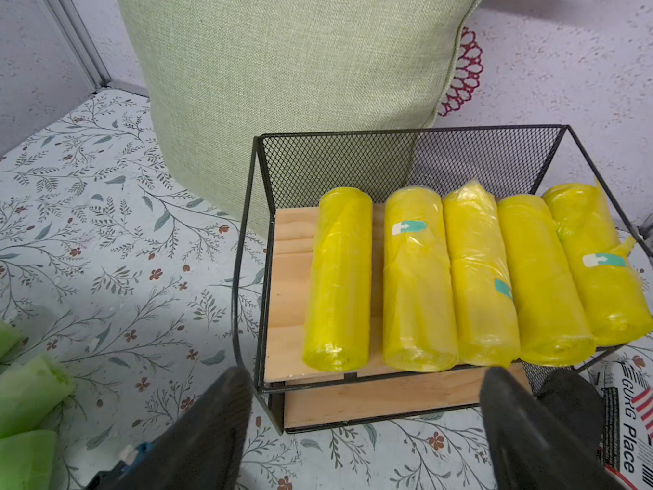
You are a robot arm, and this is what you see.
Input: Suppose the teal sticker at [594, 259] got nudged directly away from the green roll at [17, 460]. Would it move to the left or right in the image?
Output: right
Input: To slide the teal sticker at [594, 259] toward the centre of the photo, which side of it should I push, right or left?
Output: right
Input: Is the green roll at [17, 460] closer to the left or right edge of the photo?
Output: left
